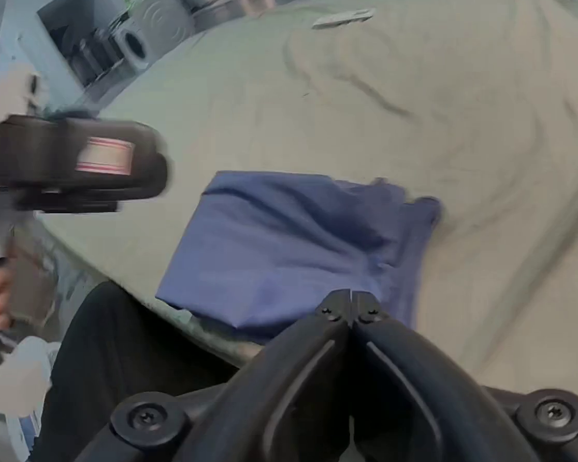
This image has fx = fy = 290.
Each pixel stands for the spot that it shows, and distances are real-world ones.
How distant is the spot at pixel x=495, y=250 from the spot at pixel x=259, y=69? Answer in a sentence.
The actual distance between the spot at pixel x=259, y=69 and the spot at pixel x=495, y=250 is close to 0.568 metres.

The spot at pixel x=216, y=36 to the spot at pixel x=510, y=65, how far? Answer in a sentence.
The vector from the spot at pixel x=216, y=36 to the spot at pixel x=510, y=65 has a length of 1.056 metres.

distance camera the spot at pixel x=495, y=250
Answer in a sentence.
Looking through the camera, the spot at pixel x=495, y=250 is about 0.196 metres away.

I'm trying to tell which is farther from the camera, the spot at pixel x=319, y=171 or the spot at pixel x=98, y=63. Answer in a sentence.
Ranking the spot at pixel x=319, y=171 and the spot at pixel x=98, y=63 by depth, the farther comes out as the spot at pixel x=98, y=63.

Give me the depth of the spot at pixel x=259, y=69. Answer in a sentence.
Measured from the camera, the spot at pixel x=259, y=69 is 0.565 metres away.

